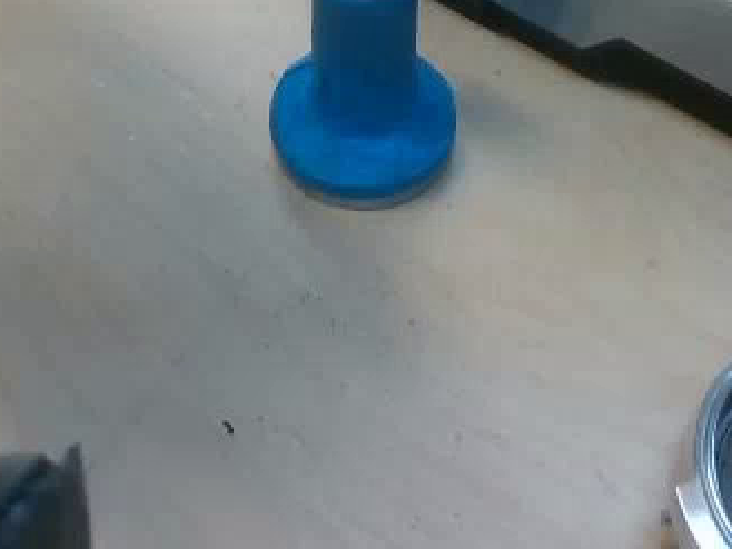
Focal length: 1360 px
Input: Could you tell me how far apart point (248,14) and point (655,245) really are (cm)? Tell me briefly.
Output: The real-world distance between point (248,14) and point (655,245) is approximately 13.7 cm.
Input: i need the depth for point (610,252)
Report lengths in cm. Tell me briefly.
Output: The range from the camera to point (610,252) is 35.7 cm.
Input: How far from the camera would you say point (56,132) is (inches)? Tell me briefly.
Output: Point (56,132) has a depth from the camera of 14.8 in.
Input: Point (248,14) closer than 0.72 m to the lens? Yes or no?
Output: yes
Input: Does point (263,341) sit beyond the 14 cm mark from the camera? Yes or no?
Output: yes
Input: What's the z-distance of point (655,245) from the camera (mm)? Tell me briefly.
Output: The distance from the camera to point (655,245) is 359 mm.
